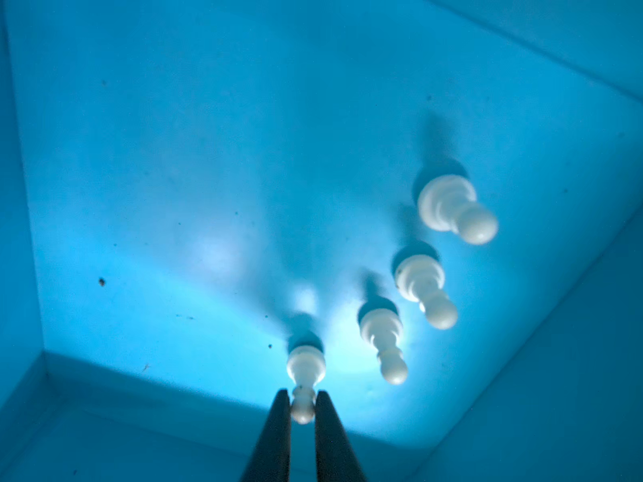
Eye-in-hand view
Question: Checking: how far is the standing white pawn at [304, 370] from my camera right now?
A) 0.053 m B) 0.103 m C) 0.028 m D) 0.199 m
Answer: B)

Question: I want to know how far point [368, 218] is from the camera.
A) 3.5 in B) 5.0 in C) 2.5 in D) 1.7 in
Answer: A)

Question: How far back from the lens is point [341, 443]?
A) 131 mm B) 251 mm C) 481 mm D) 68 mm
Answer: D)

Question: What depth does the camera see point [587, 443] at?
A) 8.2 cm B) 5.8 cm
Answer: A)

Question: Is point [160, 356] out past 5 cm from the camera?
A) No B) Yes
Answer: B)

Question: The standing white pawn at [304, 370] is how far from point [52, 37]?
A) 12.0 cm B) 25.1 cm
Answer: A)

